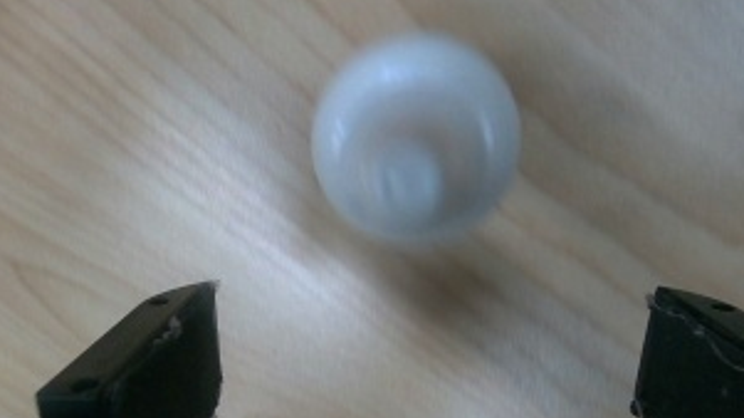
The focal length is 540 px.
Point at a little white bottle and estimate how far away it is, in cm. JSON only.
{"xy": [416, 139], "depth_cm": 12.5}
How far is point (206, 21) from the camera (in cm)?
12.1
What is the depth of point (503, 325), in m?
0.140
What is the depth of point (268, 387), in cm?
15.2
